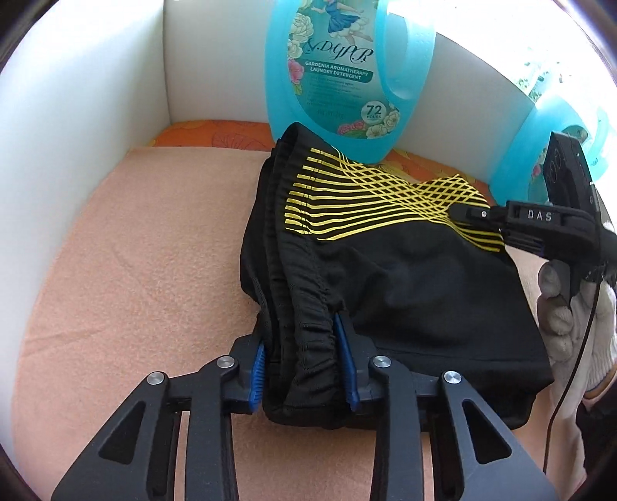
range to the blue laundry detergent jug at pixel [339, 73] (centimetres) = 16.3
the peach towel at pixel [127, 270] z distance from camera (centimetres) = 12.8
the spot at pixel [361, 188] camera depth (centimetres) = 18.1
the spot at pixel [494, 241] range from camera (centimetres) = 16.6
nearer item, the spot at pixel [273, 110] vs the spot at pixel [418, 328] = spot at pixel [418, 328]
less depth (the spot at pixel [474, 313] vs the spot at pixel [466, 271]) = spot at pixel [474, 313]
